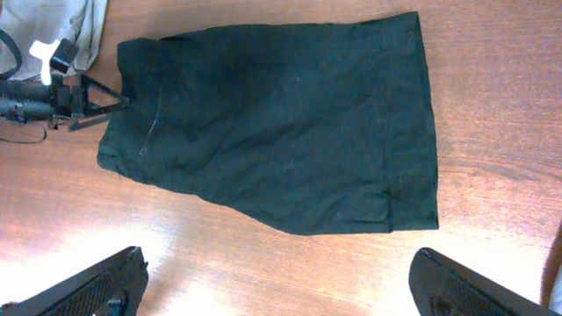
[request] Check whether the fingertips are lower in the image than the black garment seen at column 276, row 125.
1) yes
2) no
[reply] 1) yes
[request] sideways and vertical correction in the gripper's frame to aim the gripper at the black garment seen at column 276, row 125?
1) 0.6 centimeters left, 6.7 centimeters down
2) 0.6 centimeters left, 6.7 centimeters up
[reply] 1) 0.6 centimeters left, 6.7 centimeters down
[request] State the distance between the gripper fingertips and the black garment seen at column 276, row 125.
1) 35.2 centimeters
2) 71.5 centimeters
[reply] 1) 35.2 centimeters
